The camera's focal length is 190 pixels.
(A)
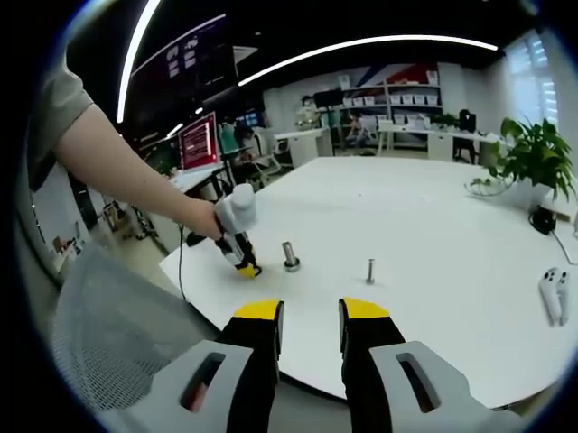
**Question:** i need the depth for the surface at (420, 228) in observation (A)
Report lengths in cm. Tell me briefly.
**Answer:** 43.5cm.

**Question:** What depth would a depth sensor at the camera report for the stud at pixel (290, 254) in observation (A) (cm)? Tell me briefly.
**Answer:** Close to 39.2cm.

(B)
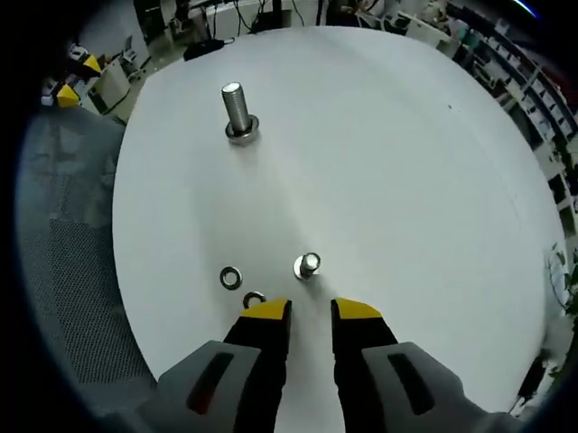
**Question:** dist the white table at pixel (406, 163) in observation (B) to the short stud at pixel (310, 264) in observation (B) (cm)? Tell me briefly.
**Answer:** Close to 17.1cm.

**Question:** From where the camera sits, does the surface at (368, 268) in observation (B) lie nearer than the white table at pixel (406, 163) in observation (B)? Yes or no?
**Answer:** yes

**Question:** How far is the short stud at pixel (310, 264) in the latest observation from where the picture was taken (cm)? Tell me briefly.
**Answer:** The depth is 9.4cm.

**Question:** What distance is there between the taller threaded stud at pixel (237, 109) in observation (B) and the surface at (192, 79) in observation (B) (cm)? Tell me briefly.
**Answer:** Around 24.3cm, point to point.

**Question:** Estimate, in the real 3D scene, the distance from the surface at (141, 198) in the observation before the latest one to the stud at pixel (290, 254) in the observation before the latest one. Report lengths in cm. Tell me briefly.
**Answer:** Estimated: 30.6cm.

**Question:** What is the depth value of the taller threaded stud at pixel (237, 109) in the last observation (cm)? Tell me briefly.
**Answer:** That's 15.0cm.

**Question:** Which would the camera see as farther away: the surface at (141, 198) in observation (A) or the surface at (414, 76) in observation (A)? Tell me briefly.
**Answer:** The surface at (414, 76) in observation (A) is farther.

